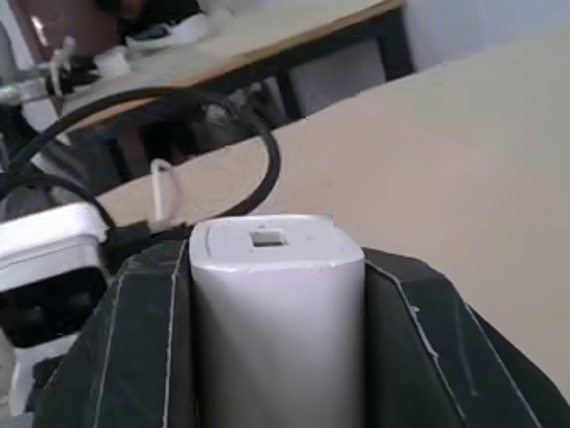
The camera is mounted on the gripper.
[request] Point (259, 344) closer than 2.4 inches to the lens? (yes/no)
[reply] no
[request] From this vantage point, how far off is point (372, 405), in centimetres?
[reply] 8.3
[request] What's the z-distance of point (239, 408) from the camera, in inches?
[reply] 3.2
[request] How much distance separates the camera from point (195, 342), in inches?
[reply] 3.2
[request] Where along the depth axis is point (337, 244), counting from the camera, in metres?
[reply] 0.085
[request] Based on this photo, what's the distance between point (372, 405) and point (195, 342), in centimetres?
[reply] 2.3
